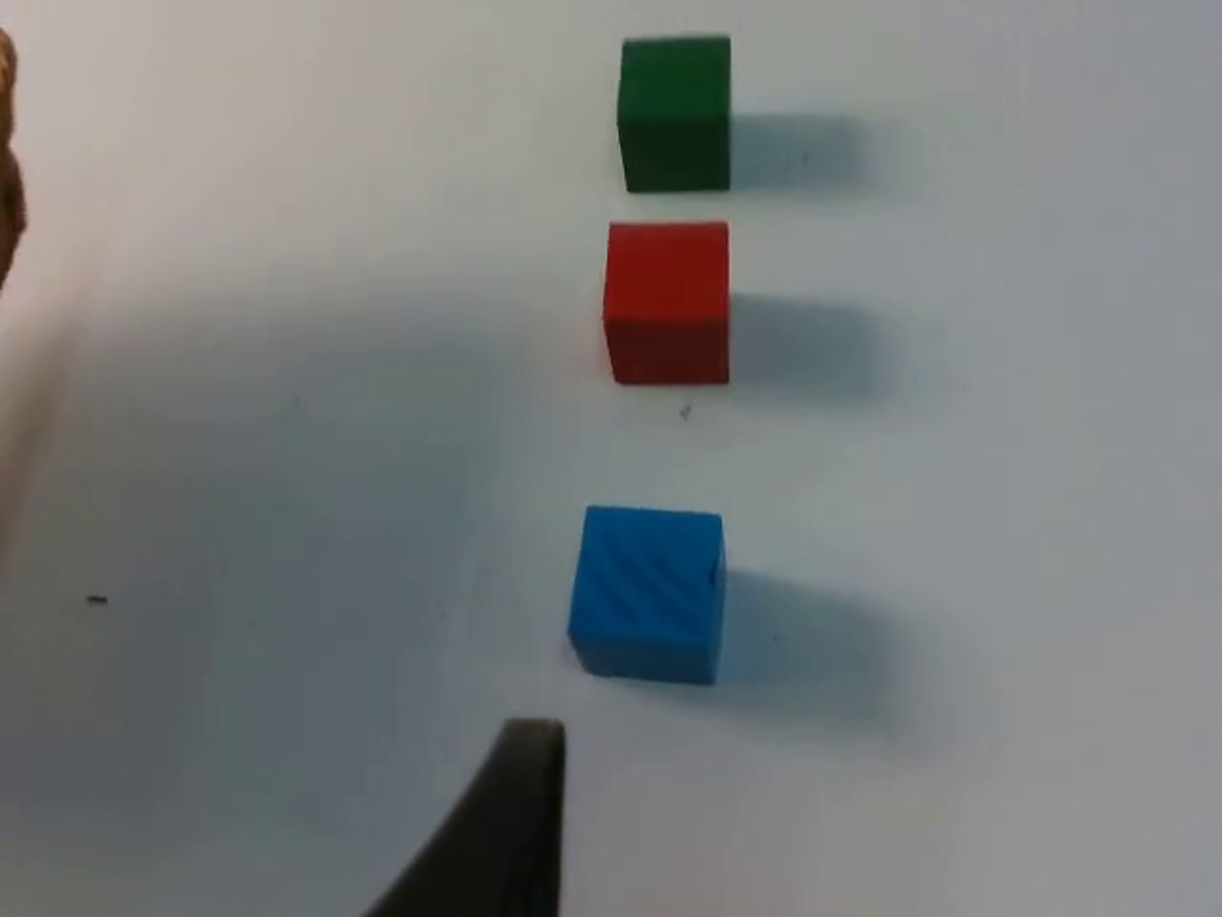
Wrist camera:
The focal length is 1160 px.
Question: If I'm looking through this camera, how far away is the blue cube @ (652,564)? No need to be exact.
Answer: It's about 0.40 m away.

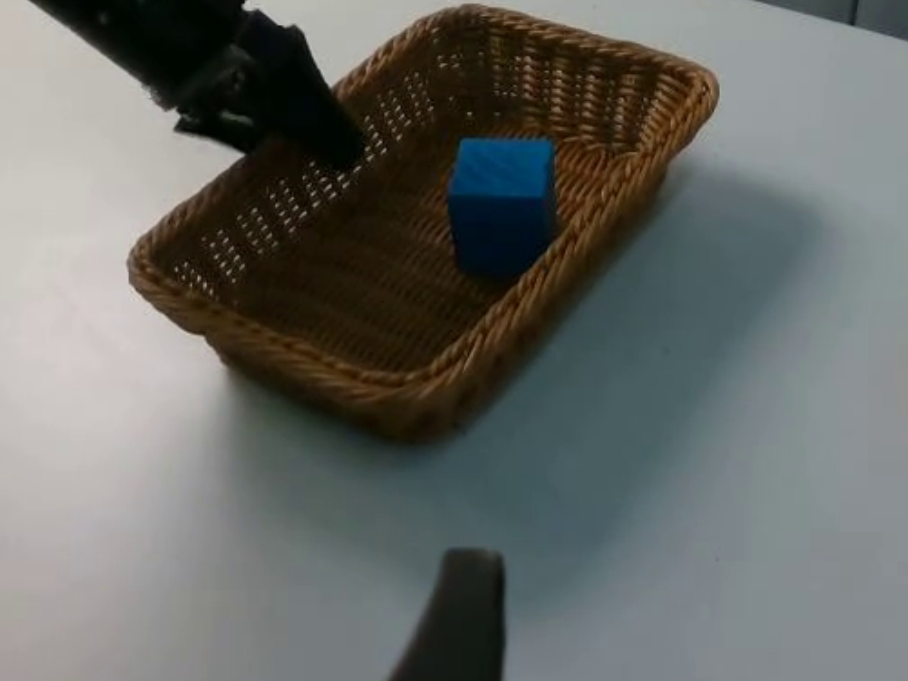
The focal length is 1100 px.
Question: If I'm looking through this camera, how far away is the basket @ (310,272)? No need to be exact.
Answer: It's about 0.61 m away.

